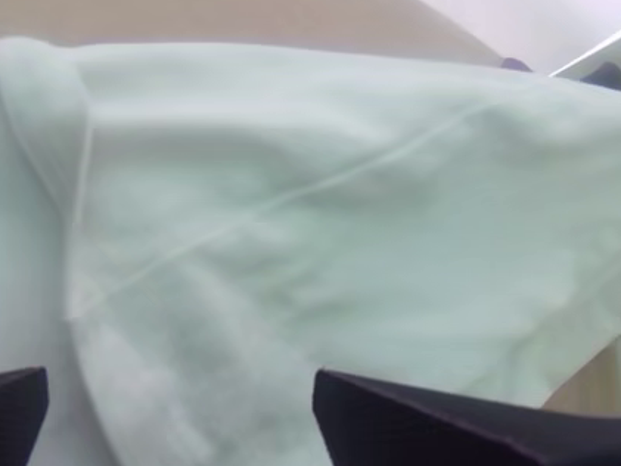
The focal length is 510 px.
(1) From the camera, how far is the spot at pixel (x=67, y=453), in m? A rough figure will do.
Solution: 0.13 m.
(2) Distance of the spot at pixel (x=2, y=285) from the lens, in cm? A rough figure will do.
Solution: 14 cm.
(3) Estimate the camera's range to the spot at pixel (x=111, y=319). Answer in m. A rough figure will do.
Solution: 0.15 m.
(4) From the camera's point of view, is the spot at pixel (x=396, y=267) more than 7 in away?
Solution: Yep.
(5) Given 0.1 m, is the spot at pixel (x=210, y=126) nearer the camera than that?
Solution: Nope.
